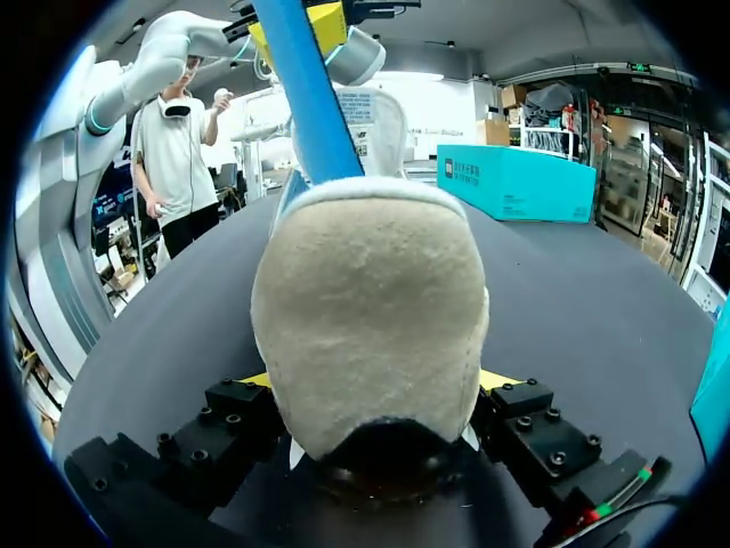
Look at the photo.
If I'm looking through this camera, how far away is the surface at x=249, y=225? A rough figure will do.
0.49m.
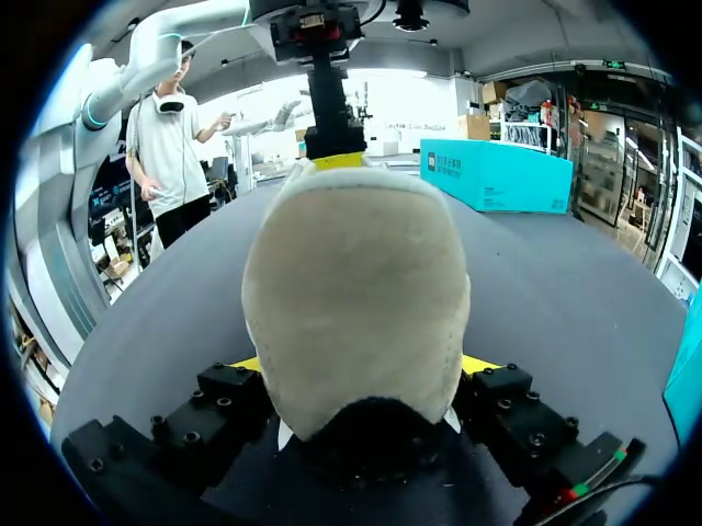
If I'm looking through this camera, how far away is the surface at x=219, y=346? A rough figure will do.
0.15m.
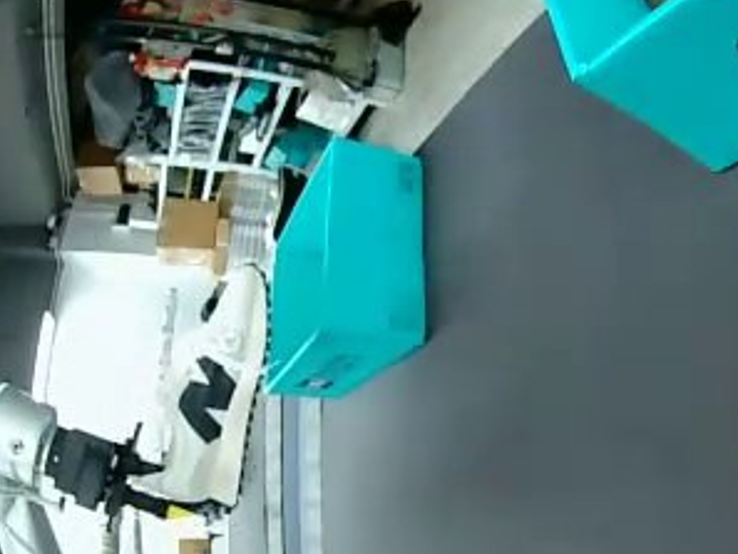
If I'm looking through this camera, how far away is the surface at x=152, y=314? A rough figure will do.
4.81m.
